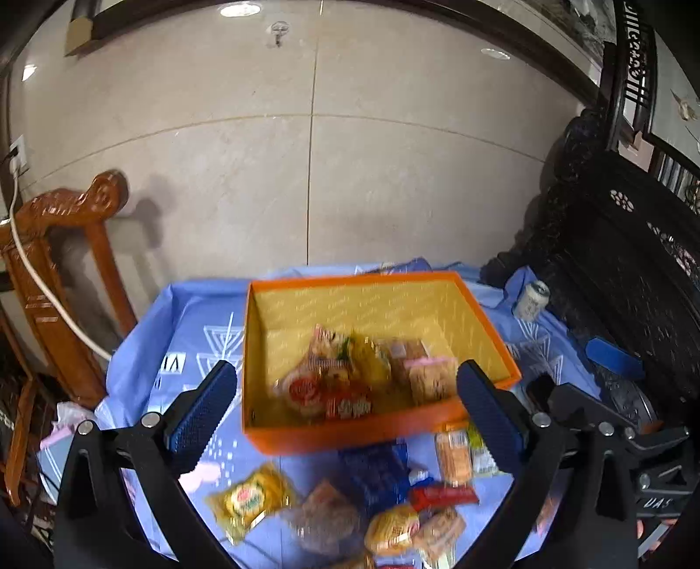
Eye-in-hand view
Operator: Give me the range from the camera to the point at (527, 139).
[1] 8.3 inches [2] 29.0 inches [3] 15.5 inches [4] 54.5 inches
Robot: [3]
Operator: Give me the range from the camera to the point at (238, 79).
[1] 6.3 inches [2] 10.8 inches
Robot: [2]
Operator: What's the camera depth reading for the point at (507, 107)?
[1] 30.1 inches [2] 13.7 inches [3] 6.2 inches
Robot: [2]
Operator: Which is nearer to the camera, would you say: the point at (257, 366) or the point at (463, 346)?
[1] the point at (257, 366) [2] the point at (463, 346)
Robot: [1]
